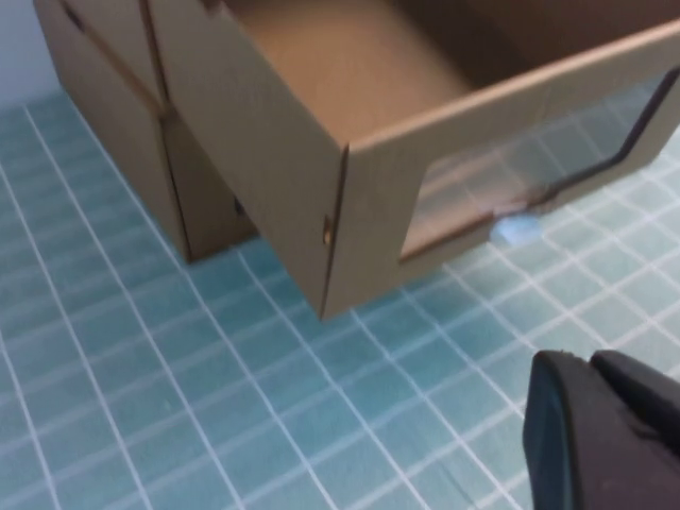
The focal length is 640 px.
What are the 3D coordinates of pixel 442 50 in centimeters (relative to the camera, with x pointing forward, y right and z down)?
(47.8, 7.4, -15.5)

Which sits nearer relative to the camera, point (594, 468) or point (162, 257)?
point (594, 468)

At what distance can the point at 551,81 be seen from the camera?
0.933ft

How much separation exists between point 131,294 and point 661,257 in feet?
1.394

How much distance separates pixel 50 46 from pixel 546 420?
693mm

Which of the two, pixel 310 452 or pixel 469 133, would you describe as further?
pixel 310 452

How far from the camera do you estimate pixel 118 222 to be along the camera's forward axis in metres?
0.568

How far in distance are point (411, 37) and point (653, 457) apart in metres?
0.446

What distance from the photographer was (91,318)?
49.3 cm

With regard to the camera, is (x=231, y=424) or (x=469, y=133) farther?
(x=231, y=424)

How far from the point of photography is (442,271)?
52.0cm

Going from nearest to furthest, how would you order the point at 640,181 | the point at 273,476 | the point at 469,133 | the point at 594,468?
the point at 594,468 → the point at 469,133 → the point at 273,476 → the point at 640,181

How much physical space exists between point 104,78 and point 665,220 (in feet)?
1.559

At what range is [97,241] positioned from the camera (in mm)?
551

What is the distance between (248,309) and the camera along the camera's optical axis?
49.7cm

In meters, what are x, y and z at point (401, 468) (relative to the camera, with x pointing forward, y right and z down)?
(0.405, 0.037, 0.129)

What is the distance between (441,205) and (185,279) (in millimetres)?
249

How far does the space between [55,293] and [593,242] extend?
1.431 feet

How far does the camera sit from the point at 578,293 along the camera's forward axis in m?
0.502

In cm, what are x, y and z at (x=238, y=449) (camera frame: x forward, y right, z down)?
(41.6, -6.6, 12.1)

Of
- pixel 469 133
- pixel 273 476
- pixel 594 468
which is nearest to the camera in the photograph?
pixel 594 468

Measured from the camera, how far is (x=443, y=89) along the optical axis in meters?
0.457

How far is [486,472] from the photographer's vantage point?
0.402 m
